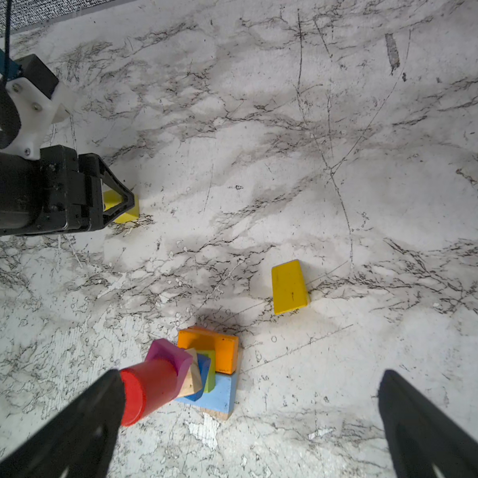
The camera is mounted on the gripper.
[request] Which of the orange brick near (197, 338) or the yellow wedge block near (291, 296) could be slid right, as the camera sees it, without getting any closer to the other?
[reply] The yellow wedge block.
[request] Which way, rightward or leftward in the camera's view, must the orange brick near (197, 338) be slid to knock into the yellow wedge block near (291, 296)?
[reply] Rightward.
